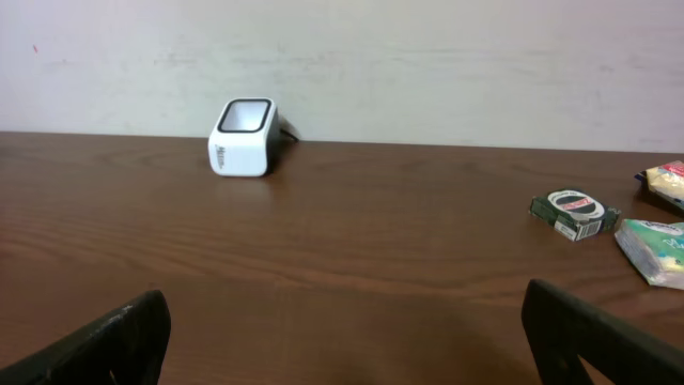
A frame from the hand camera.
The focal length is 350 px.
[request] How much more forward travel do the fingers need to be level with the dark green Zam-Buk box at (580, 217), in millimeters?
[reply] About 260 millimeters, forward only.
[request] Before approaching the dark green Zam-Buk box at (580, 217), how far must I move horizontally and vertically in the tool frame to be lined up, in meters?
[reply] The gripper should go 0.262 meters to the right and 0.111 meters down.
